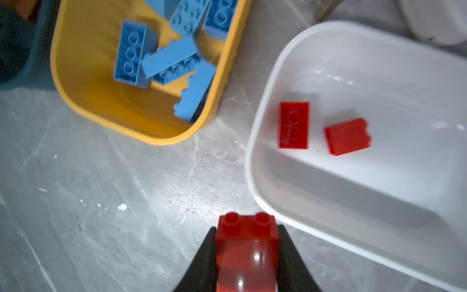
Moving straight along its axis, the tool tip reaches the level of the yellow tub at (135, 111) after 137 mm.
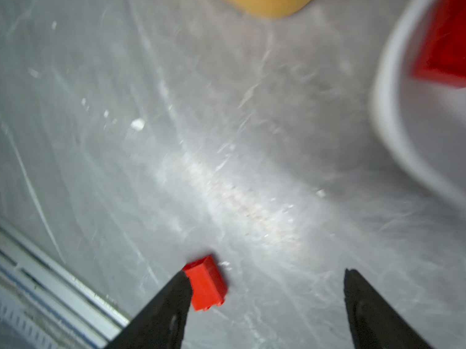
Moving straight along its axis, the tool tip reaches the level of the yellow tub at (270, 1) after 87 mm.
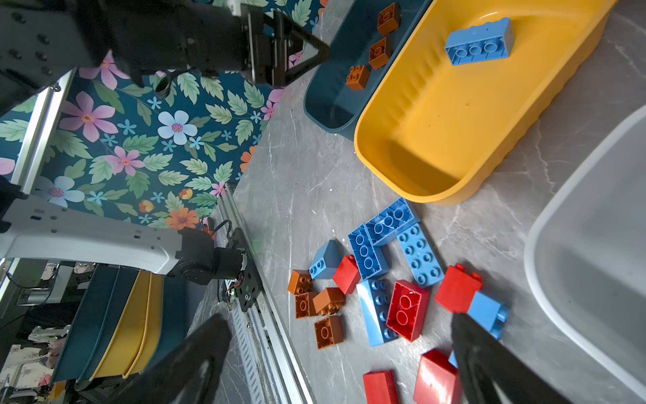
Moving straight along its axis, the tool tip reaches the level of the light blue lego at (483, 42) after 236 mm.
